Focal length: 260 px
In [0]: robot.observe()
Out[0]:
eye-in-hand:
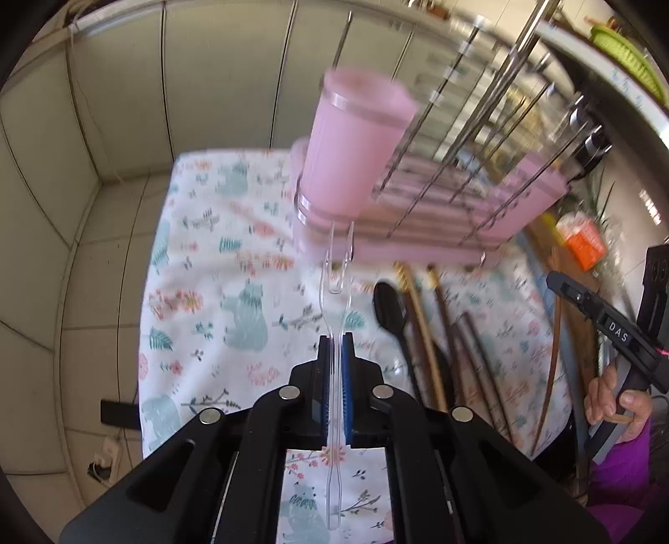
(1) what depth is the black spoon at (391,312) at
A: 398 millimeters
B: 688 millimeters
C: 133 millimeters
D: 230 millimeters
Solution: D
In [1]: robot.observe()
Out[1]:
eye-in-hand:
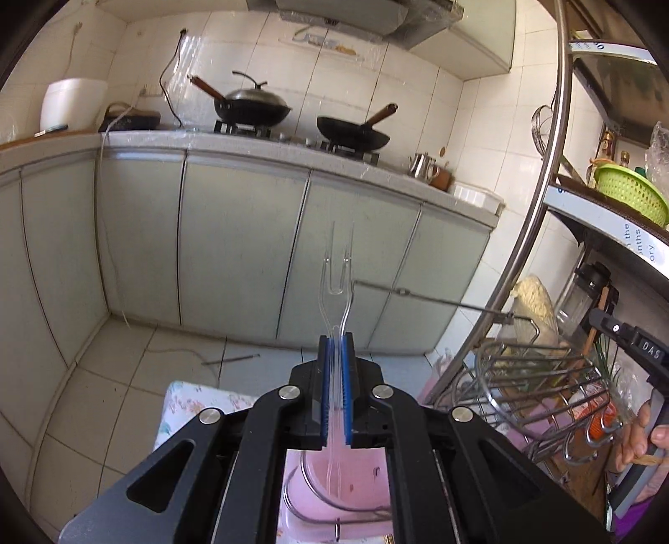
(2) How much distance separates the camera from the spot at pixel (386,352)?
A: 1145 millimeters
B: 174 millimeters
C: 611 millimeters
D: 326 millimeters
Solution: A
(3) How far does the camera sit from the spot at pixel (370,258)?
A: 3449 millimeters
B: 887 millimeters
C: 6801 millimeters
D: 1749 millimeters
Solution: B
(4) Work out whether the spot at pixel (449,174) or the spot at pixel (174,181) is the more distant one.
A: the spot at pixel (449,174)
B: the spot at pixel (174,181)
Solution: A
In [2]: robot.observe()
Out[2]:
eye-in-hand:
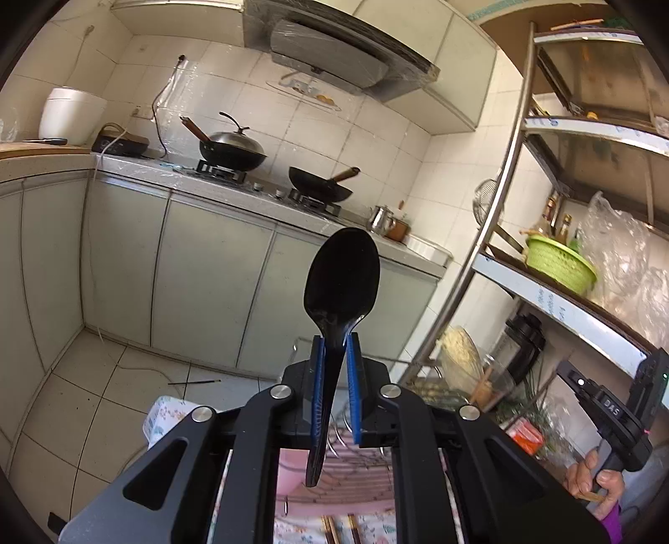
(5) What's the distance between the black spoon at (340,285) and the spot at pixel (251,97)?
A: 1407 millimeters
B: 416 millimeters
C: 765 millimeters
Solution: A
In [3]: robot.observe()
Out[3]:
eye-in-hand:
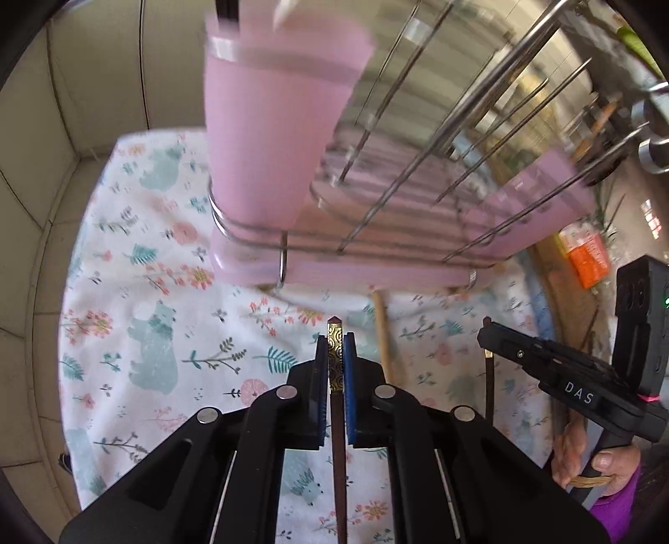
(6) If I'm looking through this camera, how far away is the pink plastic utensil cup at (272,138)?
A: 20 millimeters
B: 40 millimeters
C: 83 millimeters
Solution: C
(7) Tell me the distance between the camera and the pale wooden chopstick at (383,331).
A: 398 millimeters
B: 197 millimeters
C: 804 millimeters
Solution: B
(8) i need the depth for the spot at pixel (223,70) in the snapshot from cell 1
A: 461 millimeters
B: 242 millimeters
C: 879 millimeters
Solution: C
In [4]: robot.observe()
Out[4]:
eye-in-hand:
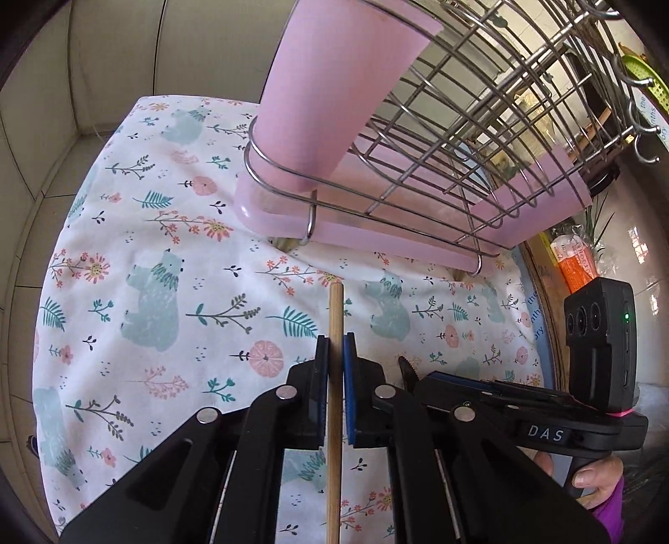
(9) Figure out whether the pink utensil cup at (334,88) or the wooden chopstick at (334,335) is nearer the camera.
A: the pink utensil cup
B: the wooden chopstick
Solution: A
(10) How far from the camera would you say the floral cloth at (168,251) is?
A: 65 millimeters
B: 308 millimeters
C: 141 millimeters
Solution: C
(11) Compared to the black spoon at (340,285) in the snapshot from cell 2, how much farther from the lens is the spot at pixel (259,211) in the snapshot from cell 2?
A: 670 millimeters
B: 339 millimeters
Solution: A
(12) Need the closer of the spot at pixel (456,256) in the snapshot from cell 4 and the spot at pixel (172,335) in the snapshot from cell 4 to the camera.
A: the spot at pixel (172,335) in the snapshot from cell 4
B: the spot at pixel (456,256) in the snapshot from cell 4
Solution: A
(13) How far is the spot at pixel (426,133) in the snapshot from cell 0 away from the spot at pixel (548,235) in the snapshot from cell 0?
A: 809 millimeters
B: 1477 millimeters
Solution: A
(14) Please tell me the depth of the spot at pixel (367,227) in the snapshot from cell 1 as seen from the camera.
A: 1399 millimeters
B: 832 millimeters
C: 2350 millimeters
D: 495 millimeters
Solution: B
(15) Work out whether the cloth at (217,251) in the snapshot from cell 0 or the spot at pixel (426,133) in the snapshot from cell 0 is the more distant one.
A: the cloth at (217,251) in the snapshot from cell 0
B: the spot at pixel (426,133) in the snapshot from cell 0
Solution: B
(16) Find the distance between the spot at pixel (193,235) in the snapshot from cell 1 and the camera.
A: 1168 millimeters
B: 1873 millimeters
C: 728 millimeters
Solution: C
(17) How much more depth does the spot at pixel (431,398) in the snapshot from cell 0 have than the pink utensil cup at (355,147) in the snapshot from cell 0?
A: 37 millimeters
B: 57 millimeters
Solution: B
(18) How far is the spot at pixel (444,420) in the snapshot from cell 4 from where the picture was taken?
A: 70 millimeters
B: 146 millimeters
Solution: A
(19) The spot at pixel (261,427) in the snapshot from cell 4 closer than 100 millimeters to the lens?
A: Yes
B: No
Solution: A
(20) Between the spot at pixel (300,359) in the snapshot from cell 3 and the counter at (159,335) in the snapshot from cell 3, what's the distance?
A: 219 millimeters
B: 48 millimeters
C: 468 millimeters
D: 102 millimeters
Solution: D
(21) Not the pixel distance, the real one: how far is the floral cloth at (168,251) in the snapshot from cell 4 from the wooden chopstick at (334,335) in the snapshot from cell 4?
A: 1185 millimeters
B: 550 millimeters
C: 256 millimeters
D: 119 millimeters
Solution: D
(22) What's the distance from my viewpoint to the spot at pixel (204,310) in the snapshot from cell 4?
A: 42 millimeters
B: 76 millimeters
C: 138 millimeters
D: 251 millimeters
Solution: C
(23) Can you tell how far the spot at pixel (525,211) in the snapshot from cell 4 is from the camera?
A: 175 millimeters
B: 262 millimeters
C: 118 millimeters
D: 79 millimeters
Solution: A
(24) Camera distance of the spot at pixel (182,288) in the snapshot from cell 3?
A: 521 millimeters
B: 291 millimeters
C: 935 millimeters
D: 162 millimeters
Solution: D
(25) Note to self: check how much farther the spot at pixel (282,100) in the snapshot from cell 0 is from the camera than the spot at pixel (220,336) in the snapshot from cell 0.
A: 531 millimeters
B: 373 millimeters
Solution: A
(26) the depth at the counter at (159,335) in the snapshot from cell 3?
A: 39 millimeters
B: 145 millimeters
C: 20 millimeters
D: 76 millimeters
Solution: B
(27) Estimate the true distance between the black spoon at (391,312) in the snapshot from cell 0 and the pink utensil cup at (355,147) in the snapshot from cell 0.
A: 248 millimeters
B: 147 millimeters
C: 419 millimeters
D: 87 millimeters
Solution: B
